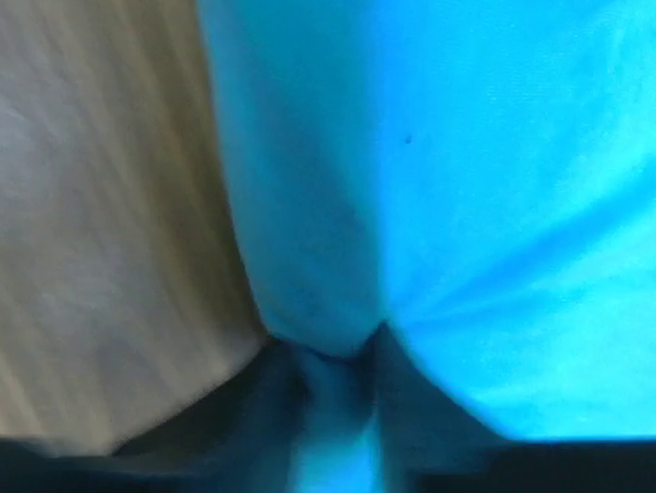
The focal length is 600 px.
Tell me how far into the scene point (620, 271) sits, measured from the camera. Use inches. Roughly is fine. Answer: 6
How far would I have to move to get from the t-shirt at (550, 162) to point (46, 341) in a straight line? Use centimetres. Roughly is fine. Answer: 12
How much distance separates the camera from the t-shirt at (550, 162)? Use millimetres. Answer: 130
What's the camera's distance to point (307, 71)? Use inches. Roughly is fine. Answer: 4
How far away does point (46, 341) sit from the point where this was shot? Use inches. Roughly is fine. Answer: 5
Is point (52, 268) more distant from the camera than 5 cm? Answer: Yes.
